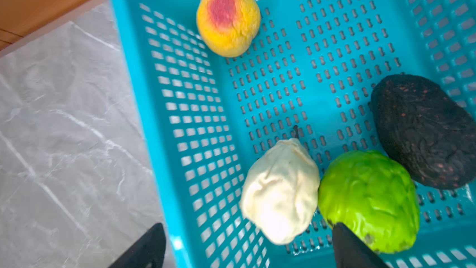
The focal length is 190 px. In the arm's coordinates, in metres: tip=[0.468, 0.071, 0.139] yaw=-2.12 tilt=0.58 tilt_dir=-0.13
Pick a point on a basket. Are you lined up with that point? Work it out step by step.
Basket: at (358, 21)
Spot straight below the gripper: (268, 201)
Gap right in the image ~ 0.084 m
Gap up in the image ~ 0.159 m
Image right, in the arm's axes = (cos(yaw), sin(yaw)) = (cos(-2.12), sin(-2.12)) = (-0.522, -0.853)
Image up, in the arm's axes = (-sin(yaw), cos(yaw)) = (0.853, -0.522)
Move = gap right * image right + gap up * image up = 0.084 * (-0.522, -0.853) + 0.159 * (0.853, -0.522) = (0.092, -0.155) m
Goal = tip + move = (0.468, 0.071) + (0.092, -0.155) = (0.560, -0.084) m
Length of the move = sqrt(0.092**2 + (-0.155)**2) = 0.180 m
Lined up (within 0.02 m)? 0.180 >= 0.02, so no
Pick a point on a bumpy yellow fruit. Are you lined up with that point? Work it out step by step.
Bumpy yellow fruit: at (227, 12)
Spot straight below the gripper: (268, 201)
Gap right in the image ~ -0.039 m
Gap up in the image ~ 0.153 m
Image right, in the arm's axes = (cos(yaw), sin(yaw)) = (cos(-2.12), sin(-2.12)) = (-0.522, -0.853)
Image up, in the arm's axes = (-sin(yaw), cos(yaw)) = (0.853, -0.522)
Move = gap right * image right + gap up * image up = -0.039 * (-0.522, -0.853) + 0.153 * (0.853, -0.522) = (0.151, -0.047) m
Goal = tip + move = (0.468, 0.071) + (0.151, -0.047) = (0.619, 0.024) m
Length of the move = sqrt(0.151**2 + (-0.047)**2) = 0.158 m
Lined up (within 0.02 m)? 0.158 >= 0.02, so no
